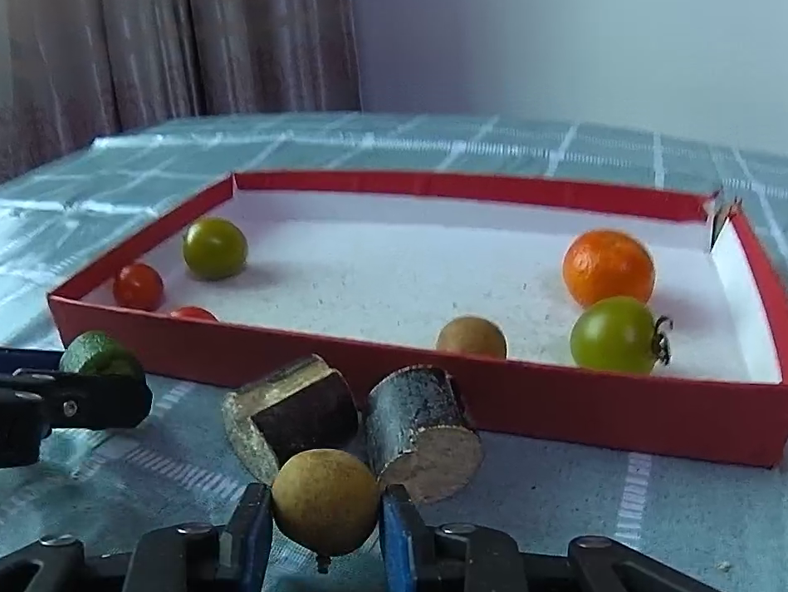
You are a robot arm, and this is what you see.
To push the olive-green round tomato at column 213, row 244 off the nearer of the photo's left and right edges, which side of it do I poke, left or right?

right

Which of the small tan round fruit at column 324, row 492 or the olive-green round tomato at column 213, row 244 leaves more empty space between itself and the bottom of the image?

the olive-green round tomato

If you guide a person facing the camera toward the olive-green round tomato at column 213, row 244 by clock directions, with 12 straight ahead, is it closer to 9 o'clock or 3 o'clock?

3 o'clock

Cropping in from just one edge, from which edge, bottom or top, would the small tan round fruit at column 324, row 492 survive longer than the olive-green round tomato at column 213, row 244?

top

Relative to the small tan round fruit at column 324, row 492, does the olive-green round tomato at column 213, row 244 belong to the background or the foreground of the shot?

the background

